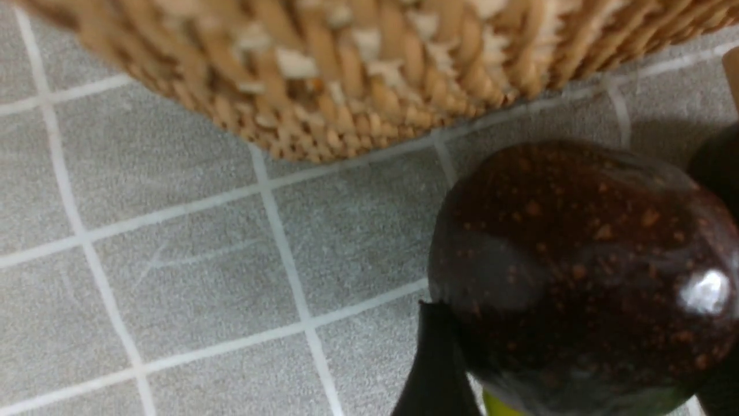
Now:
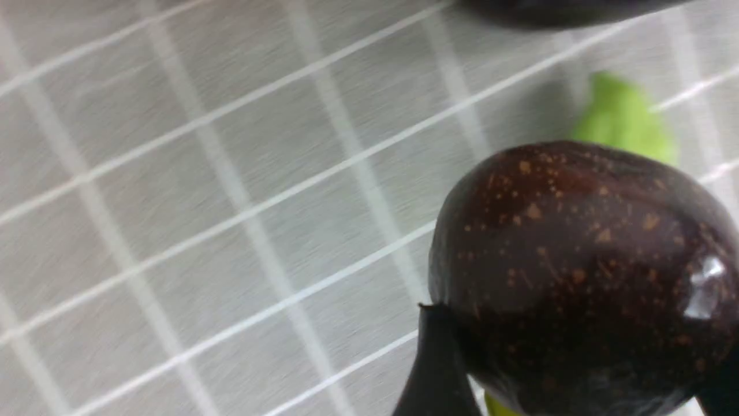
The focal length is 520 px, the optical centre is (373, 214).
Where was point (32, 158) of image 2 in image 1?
[57, 333]
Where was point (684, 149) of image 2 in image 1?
out of view
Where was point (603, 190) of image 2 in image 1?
moved
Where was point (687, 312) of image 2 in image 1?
moved
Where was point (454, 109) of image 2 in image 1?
hidden
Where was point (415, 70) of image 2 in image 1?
hidden
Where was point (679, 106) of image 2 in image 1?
out of view
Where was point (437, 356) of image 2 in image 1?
on the gripper
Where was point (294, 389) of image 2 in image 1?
out of view
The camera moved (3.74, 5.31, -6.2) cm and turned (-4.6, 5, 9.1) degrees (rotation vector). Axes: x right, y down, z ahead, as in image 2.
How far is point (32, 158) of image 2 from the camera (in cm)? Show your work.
Match in image 1: (57, 333)
Lens distortion: small
Corrected for the turn = (57, 333) rotated by (4.6, -5, -9.1) degrees = (19, 349)
Disparity in y = 349 − 158 = 191 px
Pixels from centre = 349 − 214 = 135 px
Depth = (focal length × move down − pixels from centre × move ahead) ÷ disparity = (520 × 5.31 − 135 × (-6.2)) ÷ 191 = (2761.2 − (-837)) ÷ 191 = 3598.2 ÷ 191 = 18.8 cm
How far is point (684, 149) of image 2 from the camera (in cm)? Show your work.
Match in image 1: out of view, so can't triangulate
Depth by eye ≈ 22.5 cm
